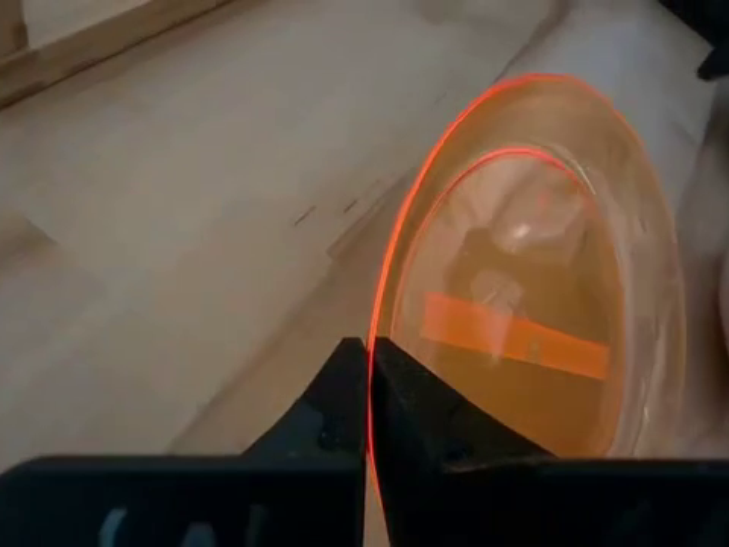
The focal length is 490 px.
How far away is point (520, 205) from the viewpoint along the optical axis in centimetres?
16.0

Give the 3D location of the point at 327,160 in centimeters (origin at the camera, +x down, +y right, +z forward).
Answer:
(-4.9, -1.7, 21.4)

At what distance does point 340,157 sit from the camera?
8.57 inches

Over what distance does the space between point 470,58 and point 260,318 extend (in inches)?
8.46

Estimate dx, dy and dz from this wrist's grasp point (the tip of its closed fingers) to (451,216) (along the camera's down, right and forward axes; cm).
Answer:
(-3.7, 2.4, 3.5)

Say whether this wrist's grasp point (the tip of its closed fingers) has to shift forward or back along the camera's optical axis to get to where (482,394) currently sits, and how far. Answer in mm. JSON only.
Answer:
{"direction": "forward", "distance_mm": 40}

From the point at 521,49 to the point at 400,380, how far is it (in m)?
0.309

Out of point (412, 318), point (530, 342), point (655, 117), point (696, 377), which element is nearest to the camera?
point (412, 318)

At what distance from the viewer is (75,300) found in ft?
0.474

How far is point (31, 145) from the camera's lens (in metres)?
0.160

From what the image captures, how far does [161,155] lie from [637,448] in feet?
0.718

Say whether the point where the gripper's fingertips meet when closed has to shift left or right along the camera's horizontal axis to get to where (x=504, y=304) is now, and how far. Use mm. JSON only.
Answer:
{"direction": "right", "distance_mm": 42}

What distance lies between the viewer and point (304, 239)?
190 mm

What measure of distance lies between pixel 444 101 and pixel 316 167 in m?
0.097

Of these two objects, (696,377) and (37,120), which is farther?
(696,377)

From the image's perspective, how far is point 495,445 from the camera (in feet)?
0.206

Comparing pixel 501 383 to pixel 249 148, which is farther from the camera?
pixel 249 148

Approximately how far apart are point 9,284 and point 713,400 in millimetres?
300

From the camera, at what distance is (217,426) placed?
0.147m

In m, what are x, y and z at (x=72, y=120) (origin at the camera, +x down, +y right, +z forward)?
(-0.055, -0.106, 0.170)

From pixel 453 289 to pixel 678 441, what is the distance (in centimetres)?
15.4

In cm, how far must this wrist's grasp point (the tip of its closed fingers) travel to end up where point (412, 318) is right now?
2.8

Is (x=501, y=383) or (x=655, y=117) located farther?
(x=655, y=117)

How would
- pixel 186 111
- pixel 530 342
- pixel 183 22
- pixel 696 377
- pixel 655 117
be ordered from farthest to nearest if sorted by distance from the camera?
pixel 655 117 → pixel 696 377 → pixel 183 22 → pixel 186 111 → pixel 530 342

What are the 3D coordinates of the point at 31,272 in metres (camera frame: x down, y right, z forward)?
(0.000, -0.102, 0.142)

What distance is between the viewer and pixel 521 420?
6.13 inches

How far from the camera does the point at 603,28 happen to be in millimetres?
393
